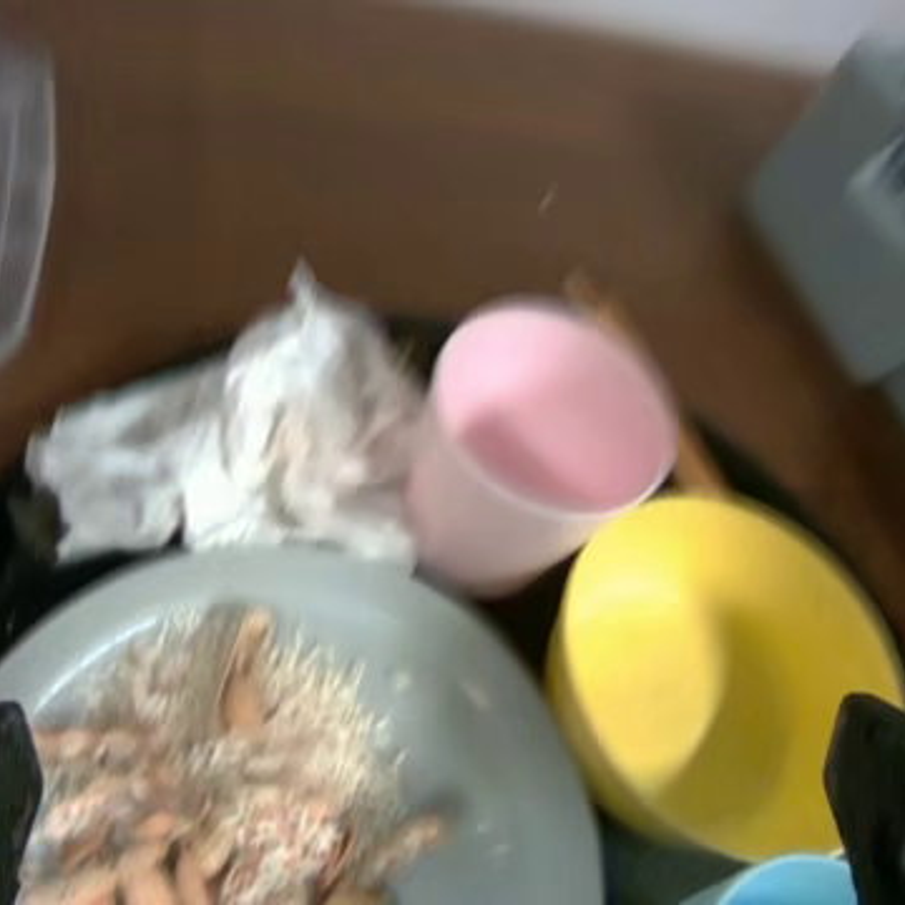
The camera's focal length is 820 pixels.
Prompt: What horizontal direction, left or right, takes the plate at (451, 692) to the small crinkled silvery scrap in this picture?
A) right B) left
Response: B) left

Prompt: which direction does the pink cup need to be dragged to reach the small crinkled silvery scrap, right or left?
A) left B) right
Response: A) left

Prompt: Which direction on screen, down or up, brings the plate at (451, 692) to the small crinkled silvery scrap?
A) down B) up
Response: B) up

